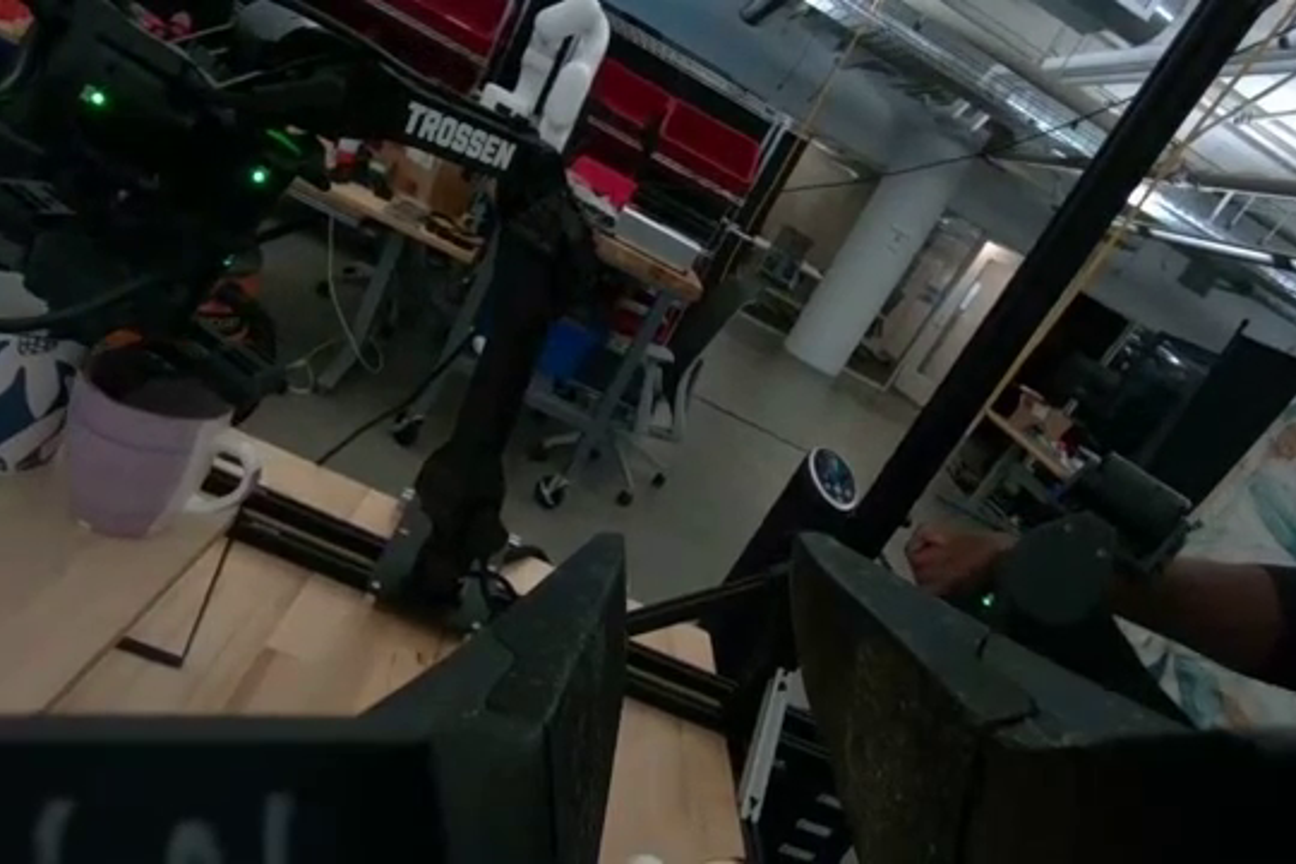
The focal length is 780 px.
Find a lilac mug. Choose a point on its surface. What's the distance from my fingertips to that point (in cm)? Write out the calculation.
Where the fingertips would meet: pixel (720, 575), depth ≈ 11.0 cm
Lilac mug: pixel (150, 428), depth ≈ 45.4 cm
Forward = object depth - fingertip depth = 45.4 - 11.0 = 34.4 cm
Right of the fingertips ≈ -30.3 cm
Down from the fingertips ≈ -2.6 cm
Straight-line distance = √(forward² + right² + down²) = √(34.4² + (-30.3)² + (-2.6)²) = 45.9 cm
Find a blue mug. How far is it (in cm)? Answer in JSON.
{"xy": [1, 375], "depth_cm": 45.4}
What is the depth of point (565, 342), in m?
3.001
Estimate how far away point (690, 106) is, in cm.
383.4
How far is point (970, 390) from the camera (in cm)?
71.5
